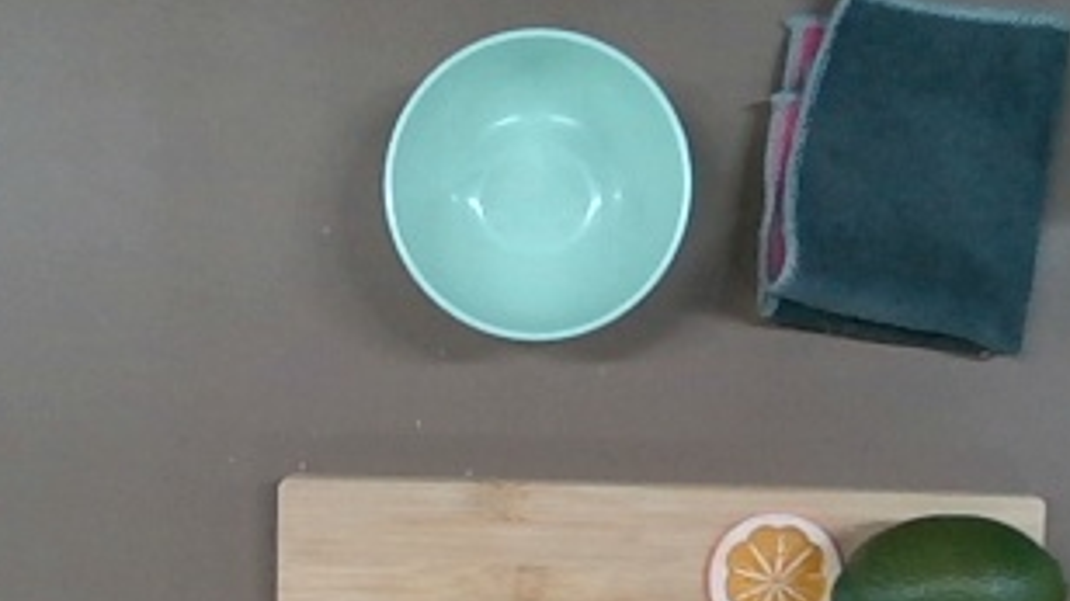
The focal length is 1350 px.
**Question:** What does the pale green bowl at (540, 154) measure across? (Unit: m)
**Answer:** about 0.120 m

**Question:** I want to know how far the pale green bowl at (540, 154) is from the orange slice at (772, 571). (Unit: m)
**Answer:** about 0.202 m

